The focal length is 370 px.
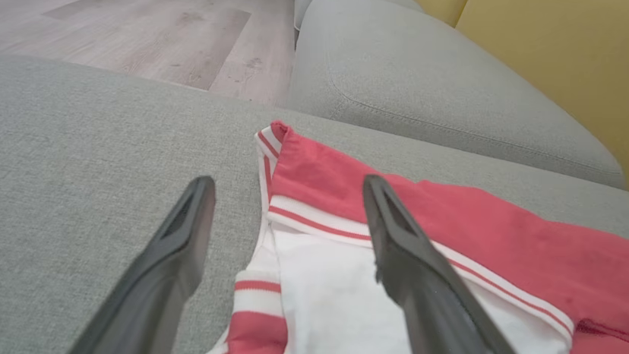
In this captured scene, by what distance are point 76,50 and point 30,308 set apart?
50.62 inches

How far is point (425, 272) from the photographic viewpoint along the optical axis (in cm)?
7.7

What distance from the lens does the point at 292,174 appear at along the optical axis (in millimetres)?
215

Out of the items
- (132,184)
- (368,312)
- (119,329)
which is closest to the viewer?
(119,329)

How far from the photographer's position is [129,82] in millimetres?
340

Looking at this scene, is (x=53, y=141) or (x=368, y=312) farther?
(x=53, y=141)

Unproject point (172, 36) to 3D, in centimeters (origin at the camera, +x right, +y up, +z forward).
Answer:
(-59.0, 58.8, 147.2)

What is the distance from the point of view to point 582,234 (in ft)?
0.906

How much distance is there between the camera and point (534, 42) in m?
1.042

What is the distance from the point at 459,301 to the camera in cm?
7.0

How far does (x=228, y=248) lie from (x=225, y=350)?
0.183 feet

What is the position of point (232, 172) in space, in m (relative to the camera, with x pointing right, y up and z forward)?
(-0.055, 0.004, 0.247)

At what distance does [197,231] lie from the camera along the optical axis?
0.271 feet

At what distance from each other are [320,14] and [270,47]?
697mm

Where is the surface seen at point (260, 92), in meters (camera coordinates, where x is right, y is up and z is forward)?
(-0.192, 0.299, 1.280)

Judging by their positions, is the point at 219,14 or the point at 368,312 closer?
the point at 368,312

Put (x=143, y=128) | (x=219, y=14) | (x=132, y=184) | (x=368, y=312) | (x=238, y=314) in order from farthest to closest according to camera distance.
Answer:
(x=219, y=14)
(x=143, y=128)
(x=132, y=184)
(x=368, y=312)
(x=238, y=314)

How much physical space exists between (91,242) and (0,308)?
1.74 inches

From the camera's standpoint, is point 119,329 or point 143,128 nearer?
point 119,329

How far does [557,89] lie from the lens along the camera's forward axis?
92.1 cm

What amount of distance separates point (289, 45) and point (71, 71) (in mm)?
1599

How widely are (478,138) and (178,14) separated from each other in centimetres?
164.4

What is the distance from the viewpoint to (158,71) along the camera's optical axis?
118.0 cm
